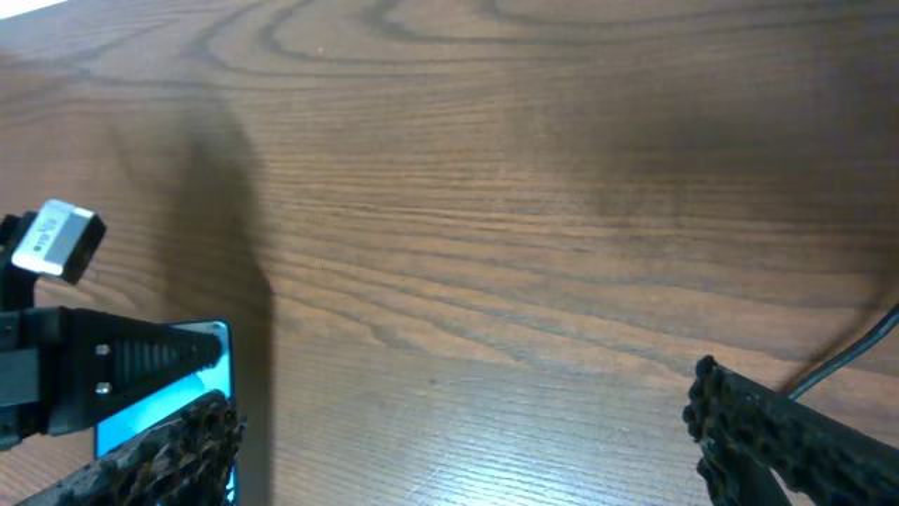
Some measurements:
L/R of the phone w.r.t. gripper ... left
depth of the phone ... 0.289 metres
